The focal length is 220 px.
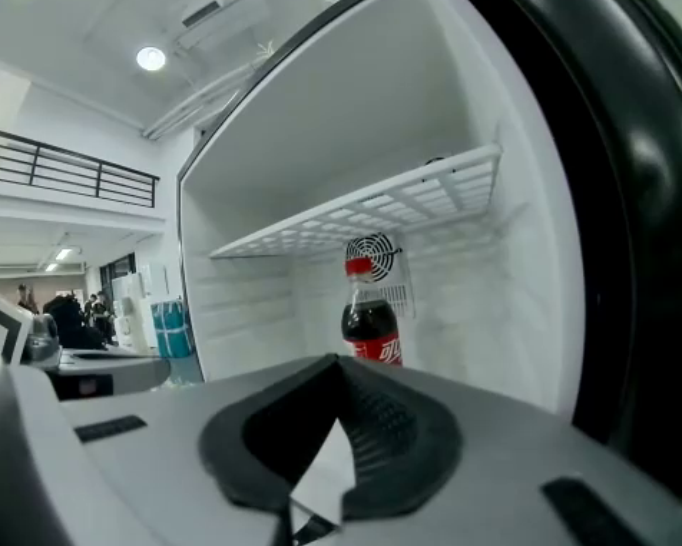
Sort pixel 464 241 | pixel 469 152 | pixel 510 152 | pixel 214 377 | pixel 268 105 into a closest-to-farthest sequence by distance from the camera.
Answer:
pixel 510 152, pixel 469 152, pixel 268 105, pixel 464 241, pixel 214 377

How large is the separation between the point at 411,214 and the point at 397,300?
140mm

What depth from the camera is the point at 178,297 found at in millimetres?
3688

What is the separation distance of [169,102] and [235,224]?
5107mm

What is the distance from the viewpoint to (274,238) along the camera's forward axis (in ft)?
0.774

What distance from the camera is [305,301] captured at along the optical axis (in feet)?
1.376

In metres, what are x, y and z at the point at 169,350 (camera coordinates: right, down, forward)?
(-2.789, 1.315, 2.956)

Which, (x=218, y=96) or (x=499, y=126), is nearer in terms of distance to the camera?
(x=499, y=126)

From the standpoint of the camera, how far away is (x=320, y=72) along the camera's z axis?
0.133 metres

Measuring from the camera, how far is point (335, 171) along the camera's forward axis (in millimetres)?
293

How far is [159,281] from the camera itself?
367.9 cm

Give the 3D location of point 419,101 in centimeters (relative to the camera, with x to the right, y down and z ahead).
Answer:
(7.5, -16.4, 16.4)

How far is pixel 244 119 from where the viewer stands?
17.4 centimetres

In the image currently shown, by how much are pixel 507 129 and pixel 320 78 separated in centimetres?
15.2

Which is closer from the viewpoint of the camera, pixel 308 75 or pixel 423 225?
pixel 308 75

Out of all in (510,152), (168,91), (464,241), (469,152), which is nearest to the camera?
(510,152)

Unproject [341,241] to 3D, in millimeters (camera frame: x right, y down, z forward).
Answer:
(1, -50, 339)

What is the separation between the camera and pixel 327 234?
0.262 metres

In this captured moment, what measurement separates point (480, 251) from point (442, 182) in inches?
5.98

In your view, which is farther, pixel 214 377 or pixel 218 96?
pixel 218 96

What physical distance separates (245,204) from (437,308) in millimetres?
346

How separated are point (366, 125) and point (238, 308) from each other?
31.7 centimetres

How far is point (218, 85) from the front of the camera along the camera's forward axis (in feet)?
8.829
